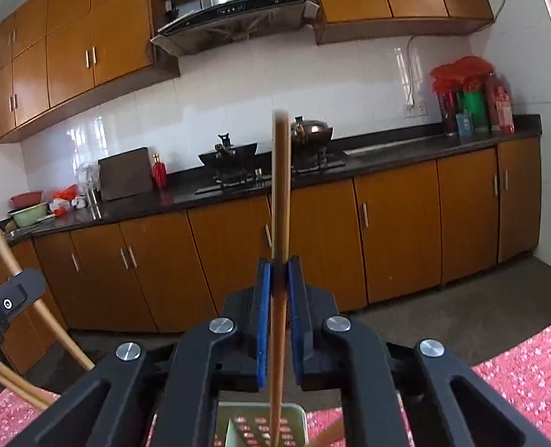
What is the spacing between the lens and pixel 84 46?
1284 millimetres

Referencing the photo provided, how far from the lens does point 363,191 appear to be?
50.03 inches

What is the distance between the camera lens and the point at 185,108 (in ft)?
5.71

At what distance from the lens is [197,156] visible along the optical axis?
5.946ft

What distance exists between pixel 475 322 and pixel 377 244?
0.63 metres

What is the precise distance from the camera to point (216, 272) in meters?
1.41

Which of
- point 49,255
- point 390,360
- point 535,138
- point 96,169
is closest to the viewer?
point 390,360

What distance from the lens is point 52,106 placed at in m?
1.40

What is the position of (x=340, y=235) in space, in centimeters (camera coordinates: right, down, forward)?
(29.0, 5.7, 133.4)

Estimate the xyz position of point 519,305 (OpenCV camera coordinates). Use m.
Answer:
(1.187, 0.446, 1.087)

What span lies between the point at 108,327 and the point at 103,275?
0.39 meters

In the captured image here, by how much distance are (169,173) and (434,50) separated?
6.422 feet

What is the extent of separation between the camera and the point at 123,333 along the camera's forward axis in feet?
5.36

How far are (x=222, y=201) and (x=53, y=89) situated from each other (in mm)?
1362

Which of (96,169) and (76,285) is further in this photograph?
(96,169)

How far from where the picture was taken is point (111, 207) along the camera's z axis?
1.59m

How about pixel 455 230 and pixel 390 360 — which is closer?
pixel 390 360

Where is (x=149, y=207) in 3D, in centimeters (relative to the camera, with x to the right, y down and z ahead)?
(-60.9, -6.6, 137.3)

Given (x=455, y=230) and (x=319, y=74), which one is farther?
(x=319, y=74)

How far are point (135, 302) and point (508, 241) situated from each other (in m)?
2.08

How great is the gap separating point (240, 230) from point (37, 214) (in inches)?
65.44

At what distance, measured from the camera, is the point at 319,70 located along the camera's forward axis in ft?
5.38

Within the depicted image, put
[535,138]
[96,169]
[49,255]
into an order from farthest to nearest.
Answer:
[96,169] → [49,255] → [535,138]
